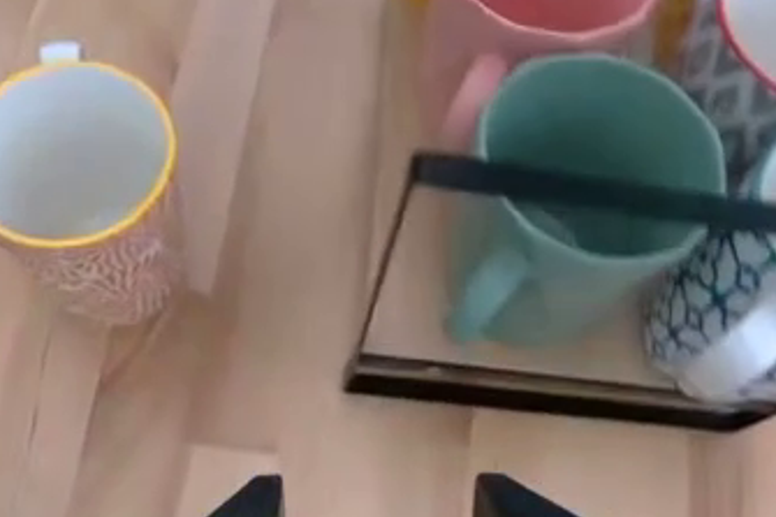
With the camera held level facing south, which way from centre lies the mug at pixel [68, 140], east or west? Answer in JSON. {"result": "east"}
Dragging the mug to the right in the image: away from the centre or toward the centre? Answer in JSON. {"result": "toward the centre"}
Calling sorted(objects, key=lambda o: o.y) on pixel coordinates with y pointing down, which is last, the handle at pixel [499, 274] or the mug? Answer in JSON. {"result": "the handle"}
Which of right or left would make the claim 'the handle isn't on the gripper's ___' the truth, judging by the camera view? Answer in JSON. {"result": "left"}
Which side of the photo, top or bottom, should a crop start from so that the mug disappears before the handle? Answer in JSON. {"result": "top"}
